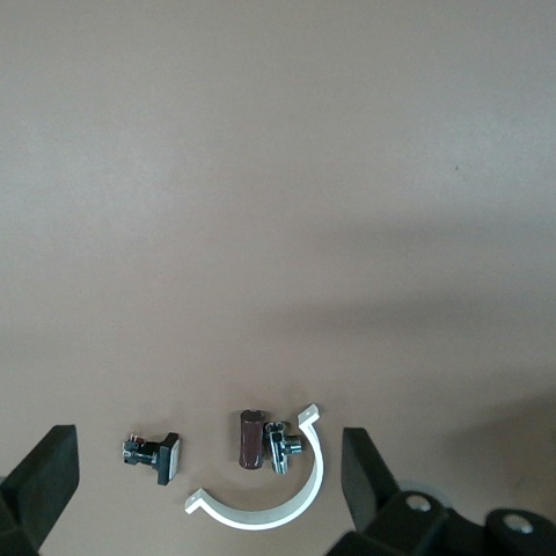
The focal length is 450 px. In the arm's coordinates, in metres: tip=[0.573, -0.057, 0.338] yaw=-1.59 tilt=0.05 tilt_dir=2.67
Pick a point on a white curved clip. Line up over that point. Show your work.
White curved clip: at (261, 520)
Going straight down, the gripper lands at: (235, 297)
Gap right in the picture ≈ 0.026 m
Gap up in the picture ≈ -0.272 m
Picture right, in the arm's axes = (cos(yaw), sin(yaw)) = (cos(-1.59), sin(-1.59)) = (-0.019, -1.000)
Picture up, in the arm's axes = (-sin(yaw), cos(yaw)) = (1.000, -0.019)
Move = gap right × picture right + gap up × picture up = 0.026 × (-0.019, -1.000) + (-0.272) × (1.000, -0.019) = (-0.272, -0.021) m
Goal = tip + move = (0.573, -0.057) + (-0.272, -0.021) = (0.301, -0.078) m
Length of the move = √((-0.272)² + (-0.021)²) = 0.273 m
Lined up to begin with (within 0.02 m)? 0.273 ≥ 0.02, so no
